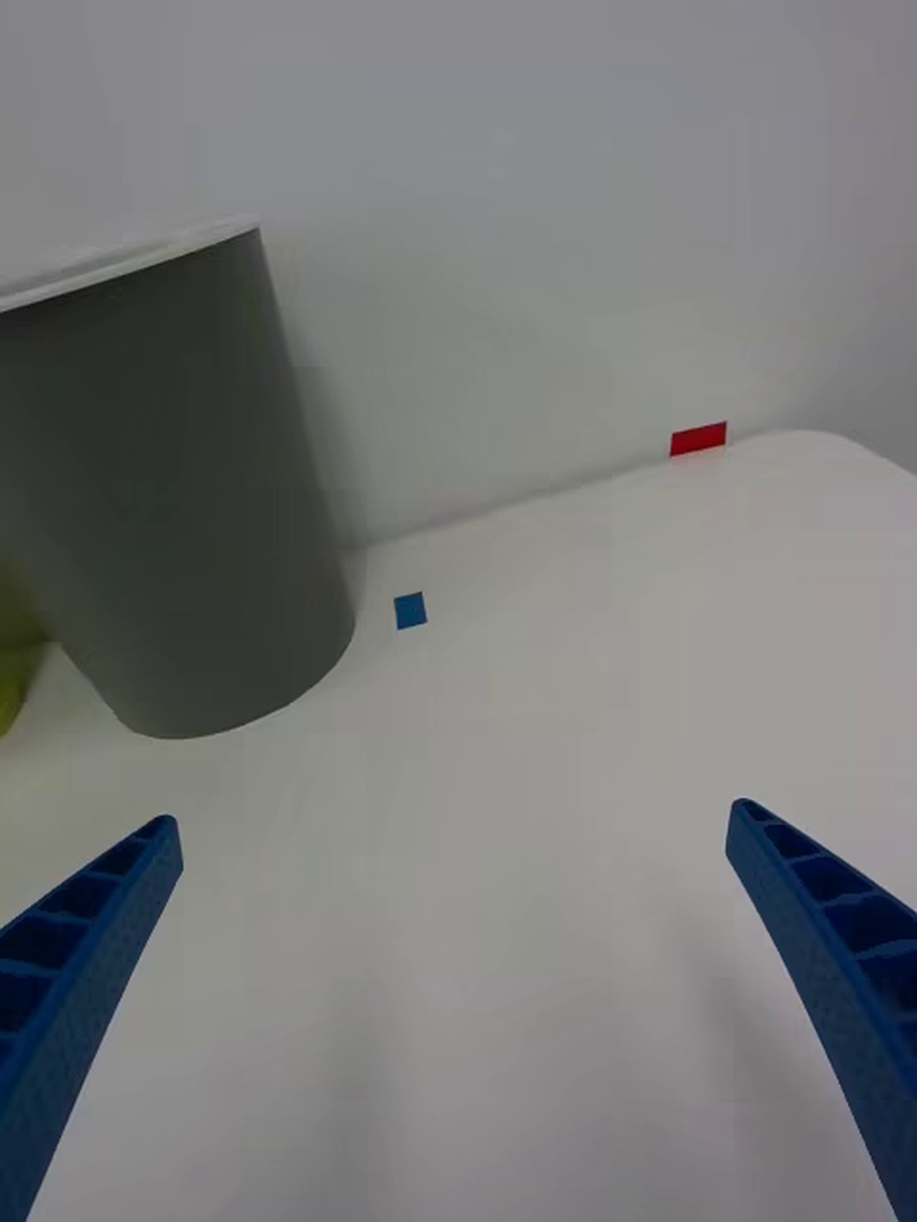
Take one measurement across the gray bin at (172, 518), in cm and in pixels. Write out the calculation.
Physical size ≈ 27.5 cm
Opposite edges: (93, 258), (216, 733)
Size in the image = sqrt((216 - 93)^2 + (733 - 258)^2) = 491 px
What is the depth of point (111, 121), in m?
0.394
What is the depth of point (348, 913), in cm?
29.6
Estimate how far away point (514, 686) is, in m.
0.389
